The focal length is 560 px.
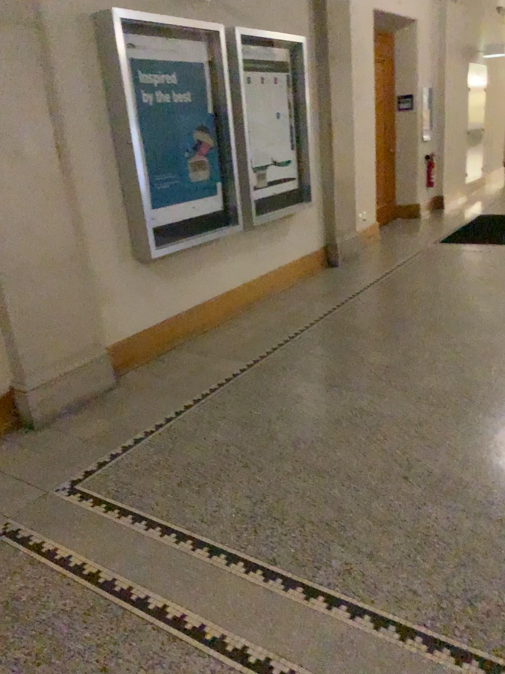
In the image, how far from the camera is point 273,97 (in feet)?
16.3

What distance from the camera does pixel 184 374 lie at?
366cm

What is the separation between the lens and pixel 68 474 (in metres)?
2.65

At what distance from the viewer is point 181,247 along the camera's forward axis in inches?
161

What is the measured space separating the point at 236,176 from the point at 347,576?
3360 millimetres

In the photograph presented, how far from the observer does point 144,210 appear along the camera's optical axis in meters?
3.69

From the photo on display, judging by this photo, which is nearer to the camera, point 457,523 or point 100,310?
point 457,523

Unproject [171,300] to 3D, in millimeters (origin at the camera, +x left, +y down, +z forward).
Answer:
(605, -221, 4191)

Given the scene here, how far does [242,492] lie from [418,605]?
2.87 ft

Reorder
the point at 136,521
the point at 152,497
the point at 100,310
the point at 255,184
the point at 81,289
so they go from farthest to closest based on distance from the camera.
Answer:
the point at 255,184 → the point at 100,310 → the point at 81,289 → the point at 152,497 → the point at 136,521

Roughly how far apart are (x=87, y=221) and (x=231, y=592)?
7.78 feet

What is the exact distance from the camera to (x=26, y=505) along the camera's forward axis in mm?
2438

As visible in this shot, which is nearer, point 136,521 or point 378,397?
point 136,521

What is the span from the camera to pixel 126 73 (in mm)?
3398

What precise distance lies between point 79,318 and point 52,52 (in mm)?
1489

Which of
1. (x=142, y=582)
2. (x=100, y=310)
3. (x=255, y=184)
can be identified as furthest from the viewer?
(x=255, y=184)

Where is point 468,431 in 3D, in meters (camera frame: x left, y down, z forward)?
(-1.05, 0.49, 2.69)

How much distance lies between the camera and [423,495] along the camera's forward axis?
89.3 inches

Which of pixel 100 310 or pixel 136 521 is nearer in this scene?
pixel 136 521

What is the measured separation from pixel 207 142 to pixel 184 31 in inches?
29.6

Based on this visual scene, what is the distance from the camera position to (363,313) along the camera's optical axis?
4477 millimetres

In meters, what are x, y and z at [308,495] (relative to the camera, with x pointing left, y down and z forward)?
(-0.24, 0.70, 2.35)

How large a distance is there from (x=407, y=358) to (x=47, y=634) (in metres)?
2.56
